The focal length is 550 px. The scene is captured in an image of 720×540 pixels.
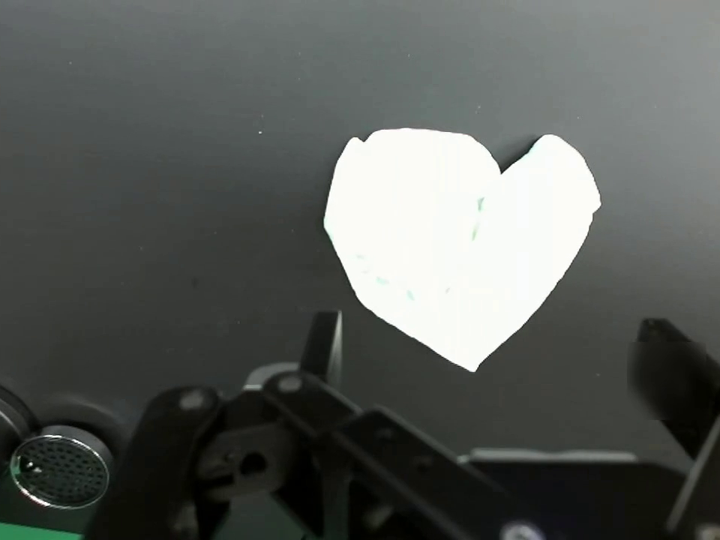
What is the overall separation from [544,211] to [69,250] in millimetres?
405

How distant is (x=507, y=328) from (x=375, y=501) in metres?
0.45

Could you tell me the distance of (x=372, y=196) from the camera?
46.1cm

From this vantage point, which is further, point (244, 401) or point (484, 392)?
point (484, 392)

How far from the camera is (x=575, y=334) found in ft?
1.72

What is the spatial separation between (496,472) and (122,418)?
21.49 inches

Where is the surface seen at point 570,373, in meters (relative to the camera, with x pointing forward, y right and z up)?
(0.542, 0.211, -0.104)

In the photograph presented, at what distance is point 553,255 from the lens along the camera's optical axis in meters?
0.47

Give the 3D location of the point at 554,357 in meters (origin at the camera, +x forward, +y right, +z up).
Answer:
(0.534, 0.192, -0.086)

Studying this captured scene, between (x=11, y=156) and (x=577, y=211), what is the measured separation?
1.508 feet

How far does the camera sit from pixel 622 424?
56.8cm

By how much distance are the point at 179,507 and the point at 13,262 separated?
0.49 meters

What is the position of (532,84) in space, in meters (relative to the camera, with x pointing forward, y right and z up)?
(0.428, 0.136, 0.146)

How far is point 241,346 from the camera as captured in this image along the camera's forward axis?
0.53 metres

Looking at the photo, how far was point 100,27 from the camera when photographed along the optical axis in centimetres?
41.4

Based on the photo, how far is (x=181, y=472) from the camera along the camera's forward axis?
0.09 meters

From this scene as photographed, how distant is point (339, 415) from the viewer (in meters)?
0.10

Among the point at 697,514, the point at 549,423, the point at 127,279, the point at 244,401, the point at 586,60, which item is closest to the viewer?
the point at 697,514

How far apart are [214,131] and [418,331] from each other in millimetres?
250

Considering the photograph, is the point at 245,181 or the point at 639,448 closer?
the point at 245,181

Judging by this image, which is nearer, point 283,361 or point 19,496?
point 283,361

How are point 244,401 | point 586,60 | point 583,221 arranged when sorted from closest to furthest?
point 244,401 < point 586,60 < point 583,221

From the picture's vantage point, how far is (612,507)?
3.26 inches
